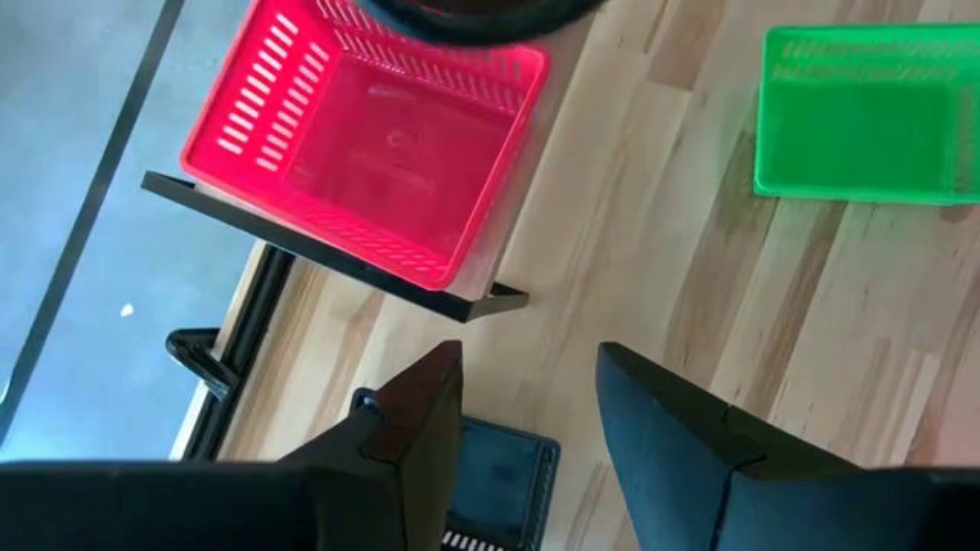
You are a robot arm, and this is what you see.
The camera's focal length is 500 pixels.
If one arm comes in from the left edge of the photo and another from the right, which arm is nearer to the green basket at [868, 127], right or left? Answer: right
A card covers exactly one half of the image, left or right. Which half must it be if the green basket at [868, 127] is showing? Answer: left
